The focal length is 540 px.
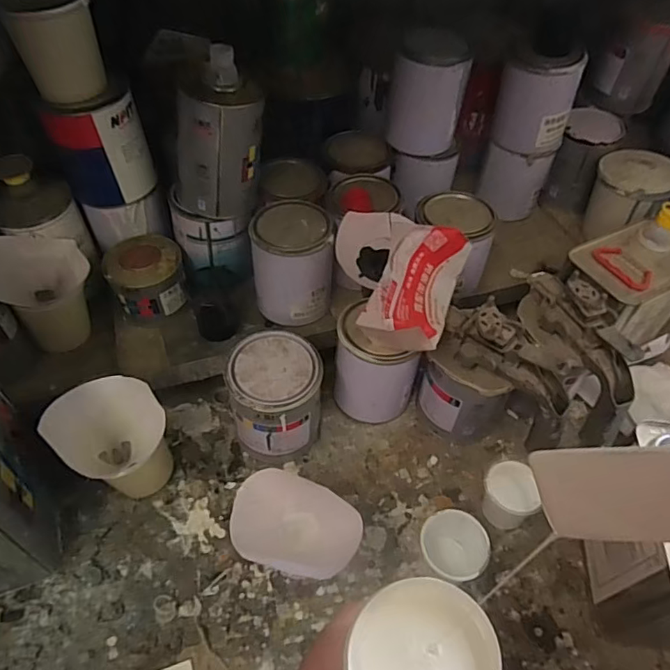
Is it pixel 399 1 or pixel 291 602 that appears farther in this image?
pixel 399 1

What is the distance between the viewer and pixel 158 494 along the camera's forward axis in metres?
0.637

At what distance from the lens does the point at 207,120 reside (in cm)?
58.1

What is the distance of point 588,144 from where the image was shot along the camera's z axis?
820 mm

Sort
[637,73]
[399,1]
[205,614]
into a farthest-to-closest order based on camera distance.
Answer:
[399,1], [637,73], [205,614]

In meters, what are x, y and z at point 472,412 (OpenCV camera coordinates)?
(0.164, 0.093, 0.639)

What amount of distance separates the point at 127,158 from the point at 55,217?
0.125 metres

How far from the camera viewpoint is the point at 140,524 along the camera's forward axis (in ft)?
2.033

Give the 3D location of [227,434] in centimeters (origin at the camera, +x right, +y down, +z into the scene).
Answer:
(-13.8, 12.8, 68.5)

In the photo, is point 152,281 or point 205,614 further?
point 152,281

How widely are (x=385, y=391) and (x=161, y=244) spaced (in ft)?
1.150

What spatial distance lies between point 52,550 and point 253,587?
0.222 metres

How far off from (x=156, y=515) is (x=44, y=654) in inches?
6.42

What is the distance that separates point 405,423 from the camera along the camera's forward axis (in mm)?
710

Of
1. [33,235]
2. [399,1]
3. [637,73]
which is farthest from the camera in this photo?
[399,1]

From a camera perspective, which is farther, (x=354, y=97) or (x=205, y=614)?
(x=354, y=97)

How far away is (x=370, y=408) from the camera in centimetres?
67.5

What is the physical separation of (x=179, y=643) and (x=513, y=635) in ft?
1.127

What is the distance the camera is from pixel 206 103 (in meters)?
0.567

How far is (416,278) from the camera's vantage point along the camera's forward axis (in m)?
0.590

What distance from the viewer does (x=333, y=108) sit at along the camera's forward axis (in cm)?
81.0

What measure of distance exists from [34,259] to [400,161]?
1.726ft

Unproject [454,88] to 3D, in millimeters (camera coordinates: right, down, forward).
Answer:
(160, -330, 718)
